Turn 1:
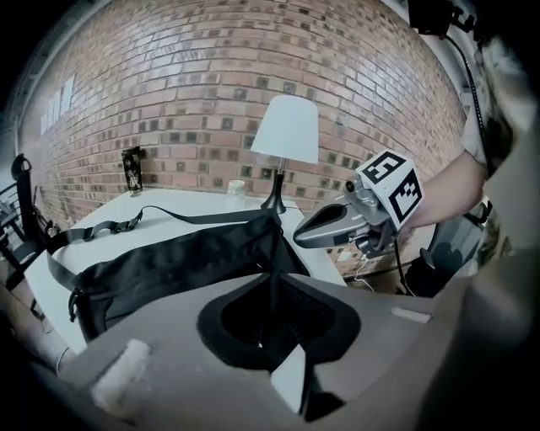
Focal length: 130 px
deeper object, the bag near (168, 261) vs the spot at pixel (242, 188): The spot at pixel (242, 188).
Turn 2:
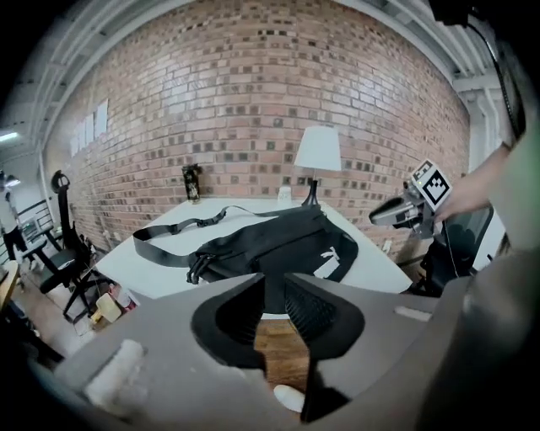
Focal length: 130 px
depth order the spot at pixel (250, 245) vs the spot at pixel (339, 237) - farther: The spot at pixel (339, 237).
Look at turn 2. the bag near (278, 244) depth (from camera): 0.254 metres.
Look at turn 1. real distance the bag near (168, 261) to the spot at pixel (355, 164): 0.730 metres.
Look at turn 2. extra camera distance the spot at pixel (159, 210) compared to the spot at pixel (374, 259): 0.464 metres.
